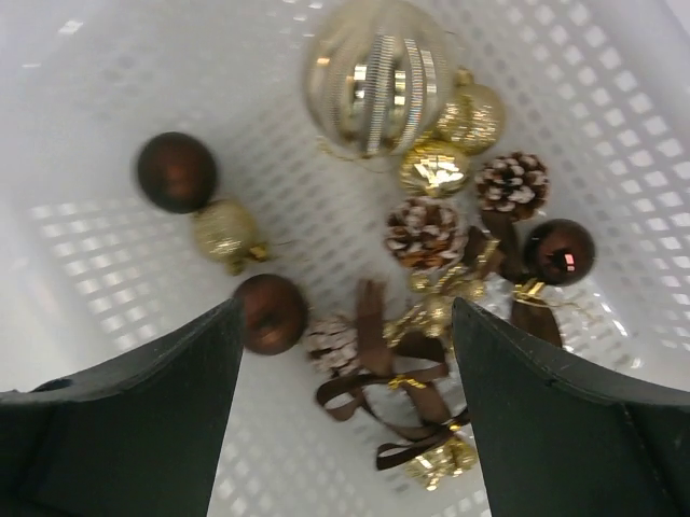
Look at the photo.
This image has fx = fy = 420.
1. Quick one: depth of point (504, 87)?
8.5 inches
2. What distance is point (120, 156) from the camera at?
9.4 inches
3. Say which is nearer to the lens: point (217, 422) or point (146, 165).
Point (217, 422)
4. In terms of distance to the camera, which is greater: point (359, 443) or point (119, 18)?
Point (359, 443)
5. Estimate how far point (119, 18) lies from point (359, 443) in the physical scene.
10.3 inches
